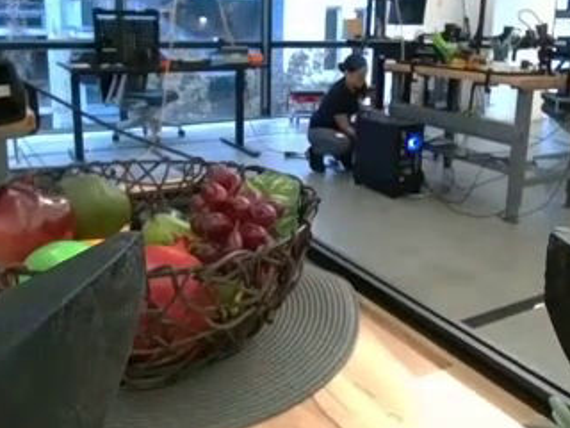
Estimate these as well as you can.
Operator: what sideways move puts the gripper in line with the produce @ <25, 220>?
a. right: 22.8 centimeters b. left: 22.8 centimeters
Robot: b. left: 22.8 centimeters
Operator: How far is the produce @ <25, 220> in front of your fingers, counting only the direction they point?
a. 31.5 centimeters b. 16.6 centimeters
Robot: a. 31.5 centimeters
